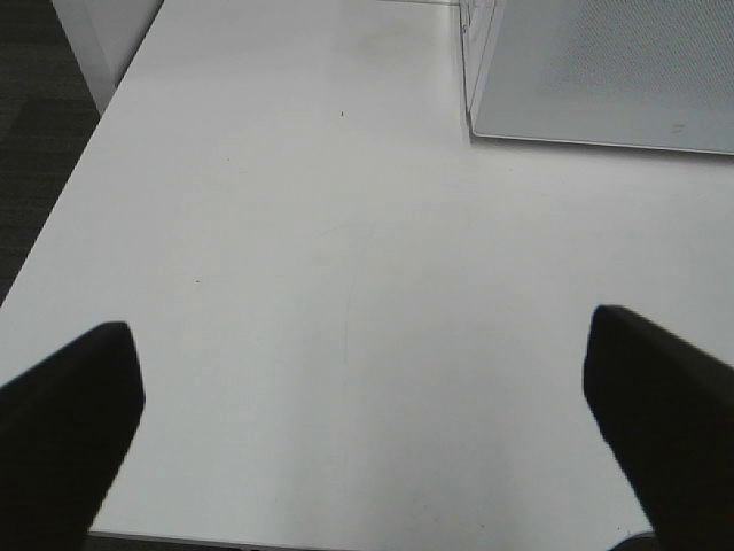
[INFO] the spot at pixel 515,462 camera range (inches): 14.8
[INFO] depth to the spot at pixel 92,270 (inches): 17.9
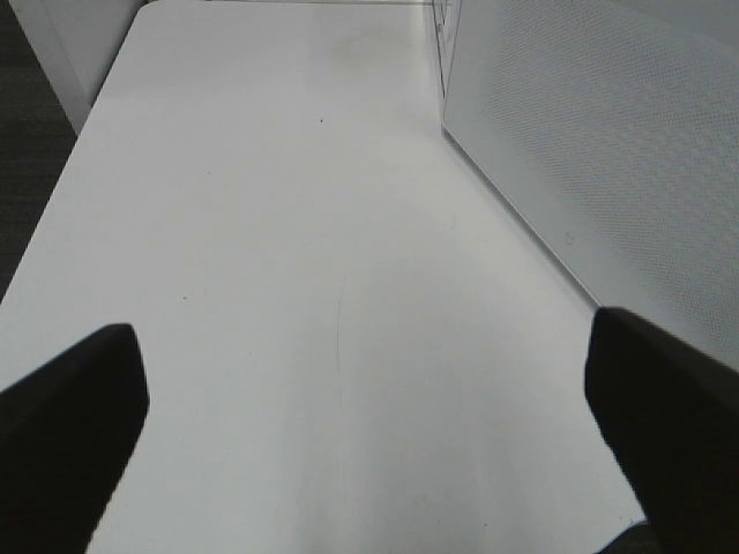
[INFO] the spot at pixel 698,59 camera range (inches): 11.1
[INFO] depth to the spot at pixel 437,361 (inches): 16.5
